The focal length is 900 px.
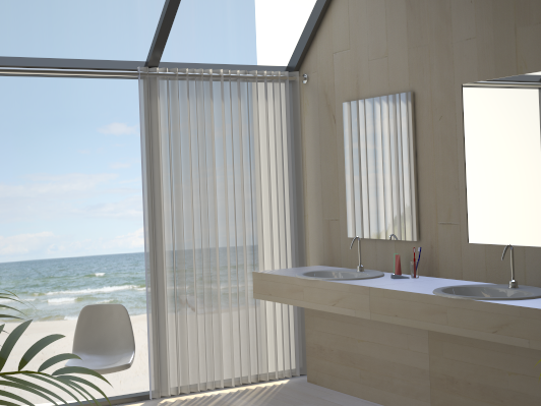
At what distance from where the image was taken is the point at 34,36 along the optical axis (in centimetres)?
1532

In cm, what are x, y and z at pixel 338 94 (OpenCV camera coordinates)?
(44, -71, 593)

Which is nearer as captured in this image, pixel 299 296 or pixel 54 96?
pixel 299 296

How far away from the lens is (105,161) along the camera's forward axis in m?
15.7

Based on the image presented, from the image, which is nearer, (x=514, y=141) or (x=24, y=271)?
(x=514, y=141)

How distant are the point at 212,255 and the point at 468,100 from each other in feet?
6.34

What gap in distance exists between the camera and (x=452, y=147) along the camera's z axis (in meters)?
5.07

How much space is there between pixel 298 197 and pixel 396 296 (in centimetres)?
164

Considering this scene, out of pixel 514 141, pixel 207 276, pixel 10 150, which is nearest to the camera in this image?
pixel 514 141

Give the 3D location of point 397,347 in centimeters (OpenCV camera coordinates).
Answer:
(73, 84, 533)

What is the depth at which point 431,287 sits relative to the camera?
4775 millimetres

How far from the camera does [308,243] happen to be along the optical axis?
6.29m

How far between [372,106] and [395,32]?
47 cm

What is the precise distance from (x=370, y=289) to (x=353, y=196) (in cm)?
105

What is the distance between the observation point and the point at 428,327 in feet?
14.8

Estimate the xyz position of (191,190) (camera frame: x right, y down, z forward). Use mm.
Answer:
(-505, -78, 5731)

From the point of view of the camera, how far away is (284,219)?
611cm

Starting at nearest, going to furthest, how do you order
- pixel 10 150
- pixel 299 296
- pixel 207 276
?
pixel 299 296
pixel 207 276
pixel 10 150

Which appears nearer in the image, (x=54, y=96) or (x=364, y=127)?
(x=364, y=127)

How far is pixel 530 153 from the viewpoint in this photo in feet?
15.1

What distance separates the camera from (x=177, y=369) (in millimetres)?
5689

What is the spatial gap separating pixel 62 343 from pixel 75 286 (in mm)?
1011

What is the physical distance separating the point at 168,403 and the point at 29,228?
1036 cm
